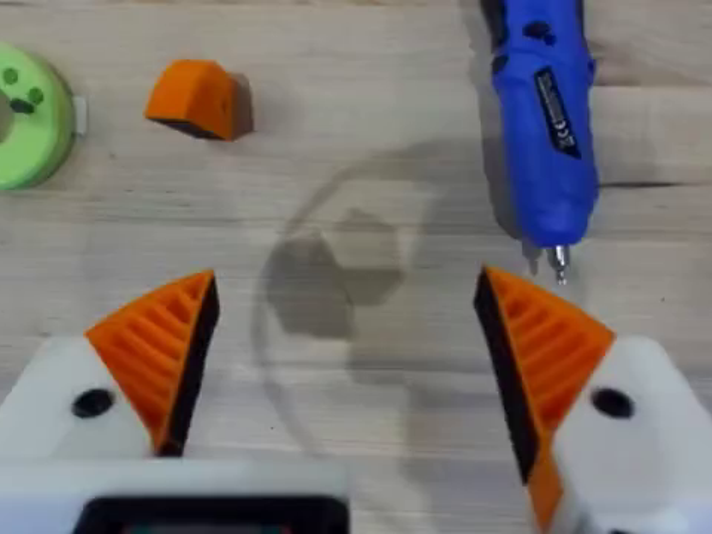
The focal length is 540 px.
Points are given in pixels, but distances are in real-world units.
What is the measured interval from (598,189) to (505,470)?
188 millimetres

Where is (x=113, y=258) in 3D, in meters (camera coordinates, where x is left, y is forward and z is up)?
(0.157, 0.346, 0.005)

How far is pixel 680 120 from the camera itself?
32.9 cm

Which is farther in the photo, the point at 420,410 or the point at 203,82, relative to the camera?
the point at 420,410

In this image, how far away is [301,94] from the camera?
33.2cm

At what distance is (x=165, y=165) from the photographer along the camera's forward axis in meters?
0.338

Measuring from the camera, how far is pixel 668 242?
337 millimetres

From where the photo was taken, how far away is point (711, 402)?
34.8 cm

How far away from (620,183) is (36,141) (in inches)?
13.92

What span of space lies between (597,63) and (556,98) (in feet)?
0.209

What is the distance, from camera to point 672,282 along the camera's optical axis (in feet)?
1.115

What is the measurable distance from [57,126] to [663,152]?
365 mm

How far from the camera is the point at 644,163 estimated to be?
13.08 inches

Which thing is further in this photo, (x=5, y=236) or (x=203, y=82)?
(x=5, y=236)

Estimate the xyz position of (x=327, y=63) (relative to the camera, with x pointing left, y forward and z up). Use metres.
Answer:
(0.018, 0.329, 0.125)

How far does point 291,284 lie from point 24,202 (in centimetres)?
18.1

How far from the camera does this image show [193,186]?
33.9 cm

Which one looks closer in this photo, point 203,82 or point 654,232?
point 203,82

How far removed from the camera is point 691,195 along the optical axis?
0.334 metres

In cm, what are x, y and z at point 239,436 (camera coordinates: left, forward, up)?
(7.7, 35.8, -11.2)

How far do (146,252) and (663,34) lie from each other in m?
0.342
